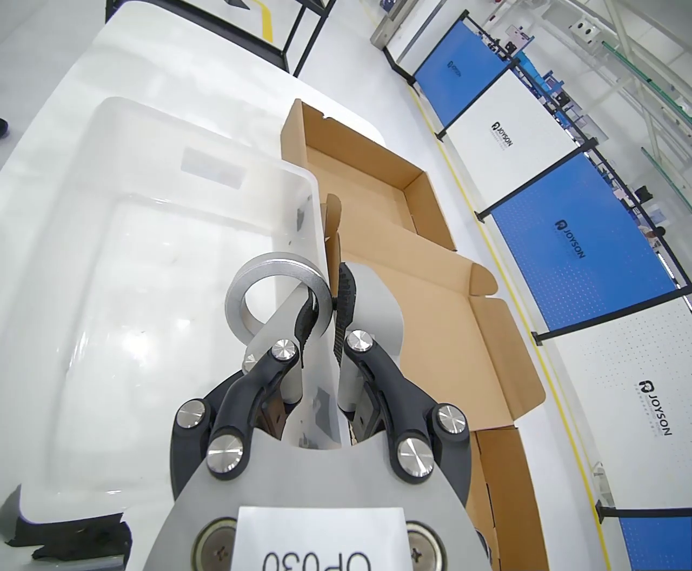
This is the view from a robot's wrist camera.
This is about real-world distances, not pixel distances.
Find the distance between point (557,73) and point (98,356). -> 550.6 centimetres
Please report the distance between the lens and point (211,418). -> 7.4 centimetres
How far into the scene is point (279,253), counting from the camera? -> 12.4 centimetres
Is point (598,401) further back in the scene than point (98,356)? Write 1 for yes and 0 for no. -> 1
